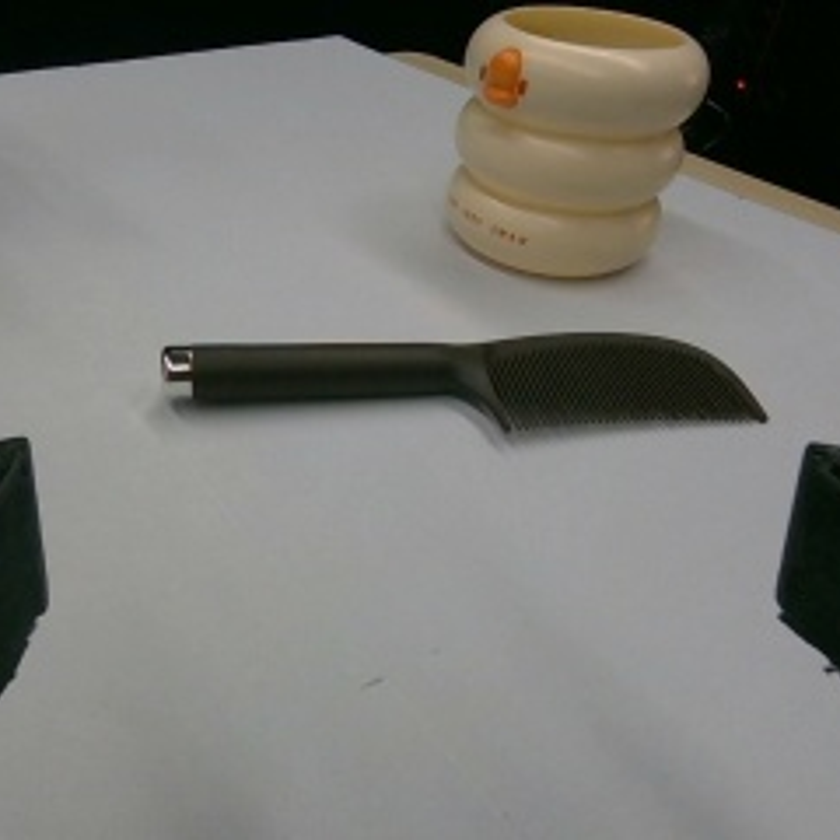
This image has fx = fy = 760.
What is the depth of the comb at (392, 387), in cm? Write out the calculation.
Real size ≈ 20.3 cm
Endpoints: (191, 393), (737, 377)
Apparent size = sqrt((737 - 191)^2 + (393 - 377)^2) = 546 px
Distance = focal length * real size / apparent size = 760 * 20.3 / 546 = 28.3 cm
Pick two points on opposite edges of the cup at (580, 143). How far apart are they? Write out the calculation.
Real size ≈ 9.8 cm
Endpoints: (456, 127), (682, 156)
Apparent size = sqrt((682 - 456)^2 + (156 - 127)^2) = 228 px
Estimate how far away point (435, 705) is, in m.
0.18
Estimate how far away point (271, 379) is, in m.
0.26
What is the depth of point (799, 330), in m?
0.33
